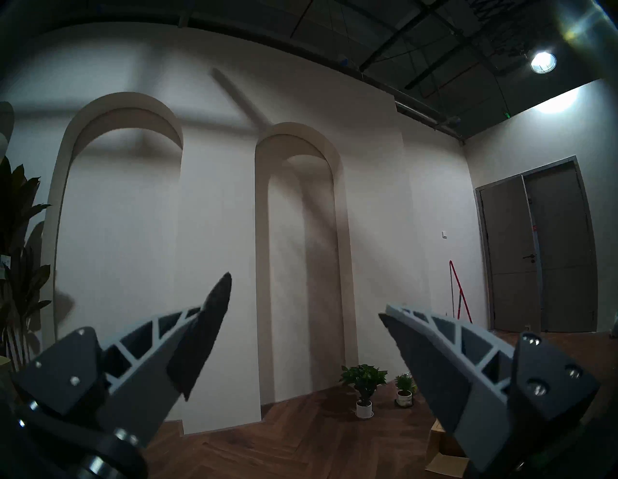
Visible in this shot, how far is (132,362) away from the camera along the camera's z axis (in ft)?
0.20

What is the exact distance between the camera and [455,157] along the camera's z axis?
11.268 feet

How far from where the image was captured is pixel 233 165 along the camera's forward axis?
161.8cm

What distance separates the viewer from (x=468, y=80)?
427.0cm

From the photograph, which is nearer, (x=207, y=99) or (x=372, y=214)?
(x=207, y=99)

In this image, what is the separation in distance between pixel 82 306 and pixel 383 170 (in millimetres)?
2659

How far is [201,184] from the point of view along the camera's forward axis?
1504mm

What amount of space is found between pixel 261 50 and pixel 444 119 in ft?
9.21

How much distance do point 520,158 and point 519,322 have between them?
2299 mm

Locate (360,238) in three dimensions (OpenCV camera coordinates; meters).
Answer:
(0.466, -0.012, 2.010)

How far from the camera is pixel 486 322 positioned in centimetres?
307.2

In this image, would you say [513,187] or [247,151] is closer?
[247,151]

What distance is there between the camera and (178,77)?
1.53 m

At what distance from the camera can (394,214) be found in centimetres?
225.5

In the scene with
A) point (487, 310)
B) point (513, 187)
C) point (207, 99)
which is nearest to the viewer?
point (207, 99)

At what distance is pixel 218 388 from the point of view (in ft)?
4.37

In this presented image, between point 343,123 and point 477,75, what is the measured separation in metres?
4.47

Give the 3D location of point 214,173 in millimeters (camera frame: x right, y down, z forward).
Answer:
(-616, -446, 1551)

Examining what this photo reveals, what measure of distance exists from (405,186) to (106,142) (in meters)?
2.65

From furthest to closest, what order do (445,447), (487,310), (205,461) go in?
(487,310) → (205,461) → (445,447)

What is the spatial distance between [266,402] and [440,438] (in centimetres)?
119.3

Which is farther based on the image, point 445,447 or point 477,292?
point 477,292

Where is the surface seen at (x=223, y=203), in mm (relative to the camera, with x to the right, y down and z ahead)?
(-550, -245, 1547)
